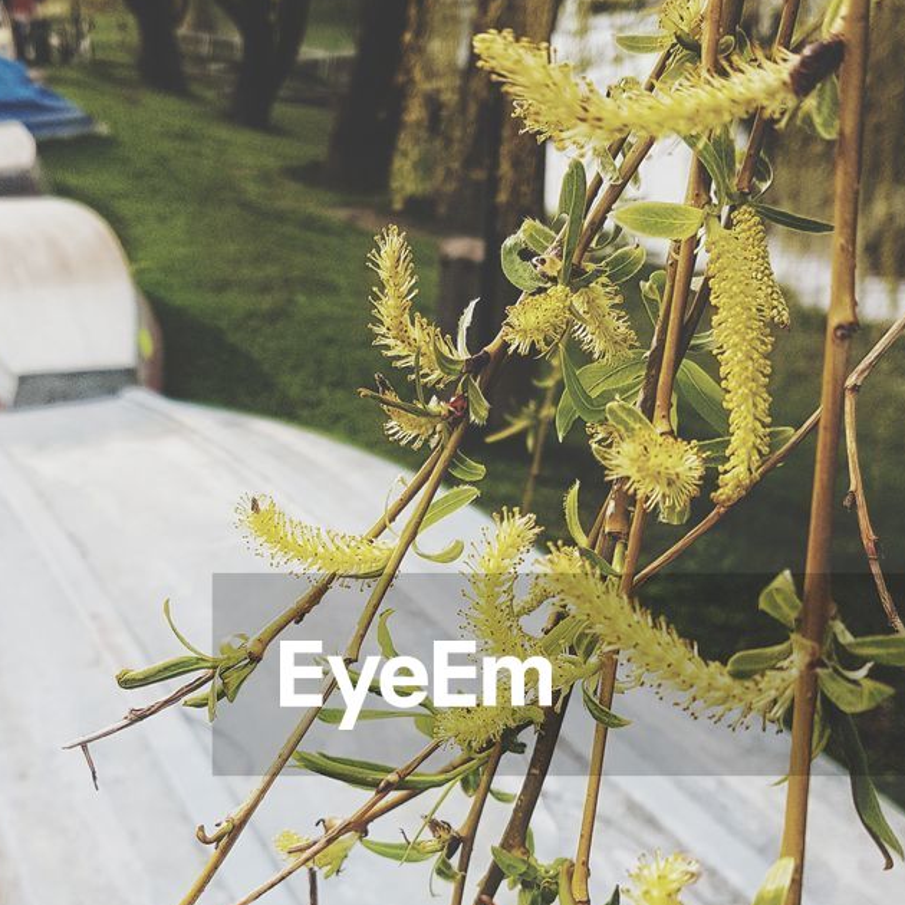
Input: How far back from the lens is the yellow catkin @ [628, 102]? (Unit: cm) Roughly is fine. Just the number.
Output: 26
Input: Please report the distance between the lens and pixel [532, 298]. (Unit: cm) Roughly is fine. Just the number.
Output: 28
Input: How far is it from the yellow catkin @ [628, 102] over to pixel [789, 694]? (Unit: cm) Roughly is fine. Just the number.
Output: 9
